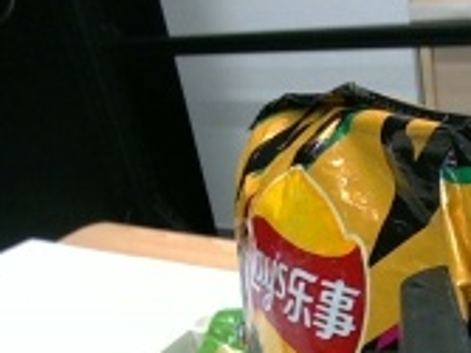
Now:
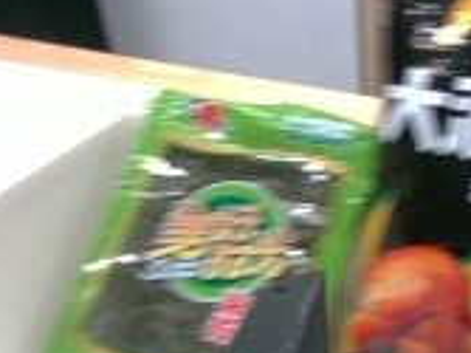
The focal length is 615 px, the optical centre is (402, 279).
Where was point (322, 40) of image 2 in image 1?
hidden
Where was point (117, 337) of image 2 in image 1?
out of view
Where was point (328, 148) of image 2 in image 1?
out of view
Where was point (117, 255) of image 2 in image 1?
out of view
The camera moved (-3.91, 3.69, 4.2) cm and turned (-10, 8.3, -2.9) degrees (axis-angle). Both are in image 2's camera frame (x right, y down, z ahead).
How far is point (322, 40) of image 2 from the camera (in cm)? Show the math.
Match in image 1: hidden, so can't triangulate
Depth ≈ 148.1 cm
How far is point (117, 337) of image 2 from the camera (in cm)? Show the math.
Match in image 1: out of view, so can't triangulate
Depth ≈ 22.7 cm
